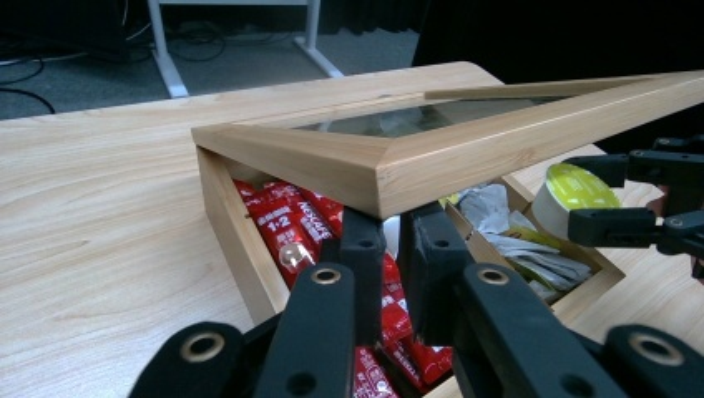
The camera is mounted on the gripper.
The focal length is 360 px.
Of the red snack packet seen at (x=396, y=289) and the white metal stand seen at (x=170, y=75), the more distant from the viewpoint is the white metal stand.
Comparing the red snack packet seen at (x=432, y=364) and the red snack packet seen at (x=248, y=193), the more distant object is the red snack packet seen at (x=248, y=193).
